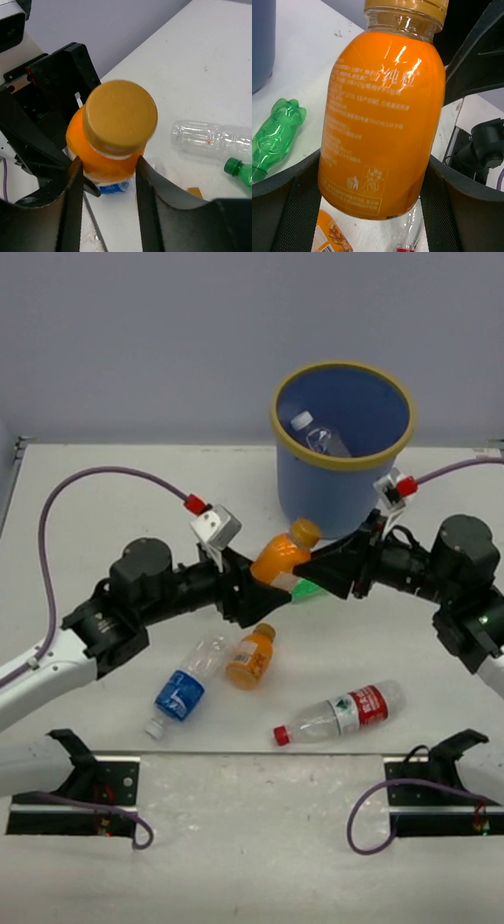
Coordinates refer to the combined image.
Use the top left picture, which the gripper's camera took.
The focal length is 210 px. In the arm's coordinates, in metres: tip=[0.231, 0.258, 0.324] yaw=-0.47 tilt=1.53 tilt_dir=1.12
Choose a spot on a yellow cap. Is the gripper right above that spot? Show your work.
Yellow cap: pixel (119, 118)
Going straight down, the gripper lands at: (111, 154)
Gap right in the image ≈ 0.022 m
Gap up in the image ≈ 0.002 m
Image right, in the arm's axes = (cos(yaw), sin(yaw)) = (cos(-0.47), sin(-0.47)) = (0.892, -0.453)
Image up, in the arm's axes = (-sin(yaw), cos(yaw)) = (0.453, 0.892)
Move = gap right × image right + gap up × image up = 0.022 × (0.892, -0.453) + 0.002 × (0.453, 0.892) = (0.021, -0.008) m
Target = tip + move = (0.231, 0.258) + (0.021, -0.008) = (0.252, 0.250) m
Length of the move = √(0.021² + (-0.008)²) = 0.022 m
Lined up (within 0.02 m)? 0.022 ≥ 0.02, so no
